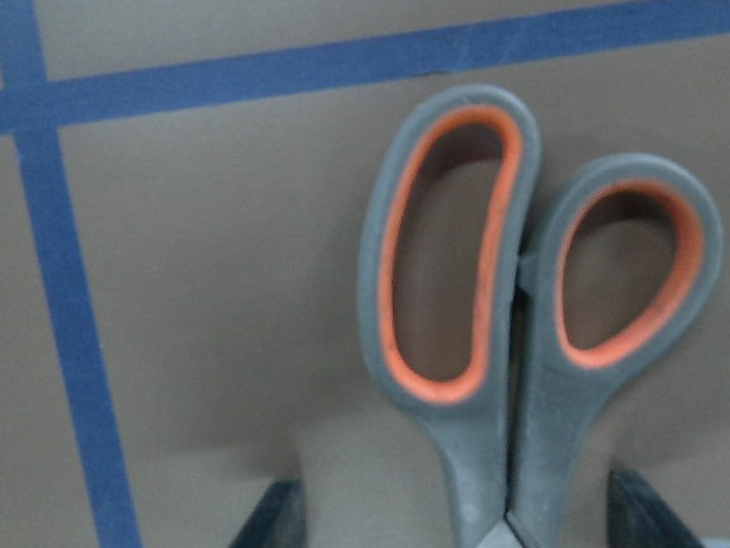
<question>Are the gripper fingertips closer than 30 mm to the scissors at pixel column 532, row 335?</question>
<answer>No</answer>
